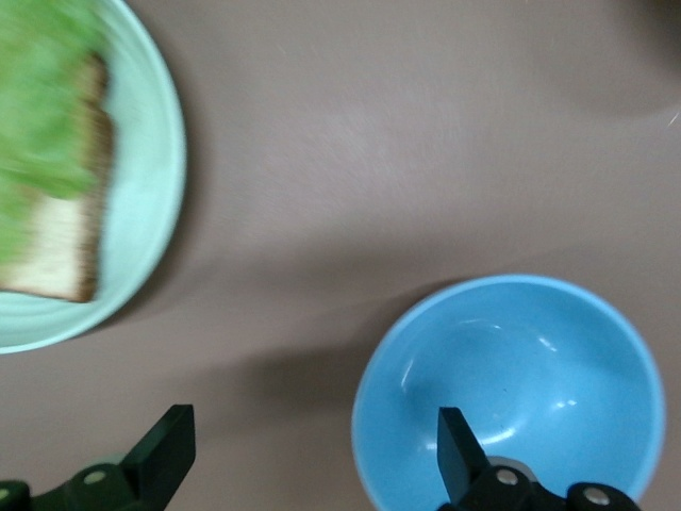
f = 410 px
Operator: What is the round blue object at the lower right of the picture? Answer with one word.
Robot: Bowl
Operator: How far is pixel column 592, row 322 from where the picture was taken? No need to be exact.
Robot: 19 centimeters.
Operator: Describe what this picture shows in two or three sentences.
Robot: A plain greyish-brown surface is seen from above, with a pale green plate holding bread and leafy green lettuce at the upper left. An empty blue bowl sits at the lower right. Two black gripper fingers reach in from the bottom edge.
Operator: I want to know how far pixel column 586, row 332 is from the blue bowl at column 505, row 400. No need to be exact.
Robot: 6 centimeters.
